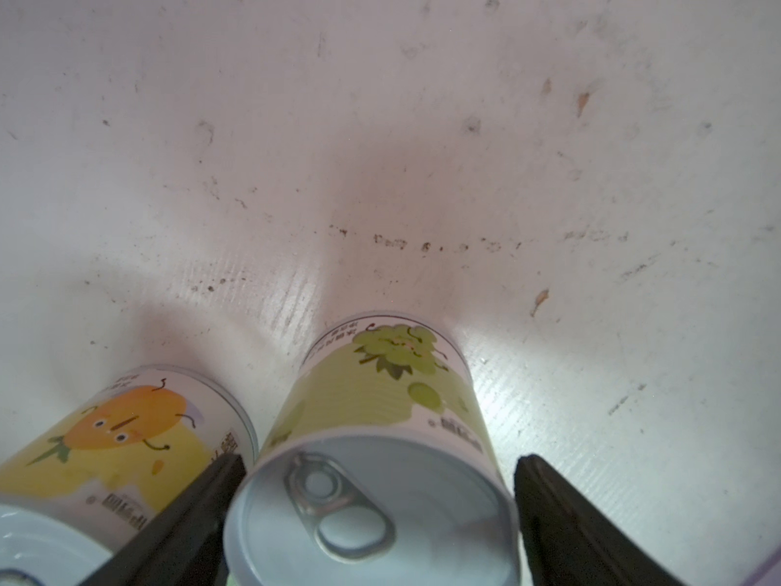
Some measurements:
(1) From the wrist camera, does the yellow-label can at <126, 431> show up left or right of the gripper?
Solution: left
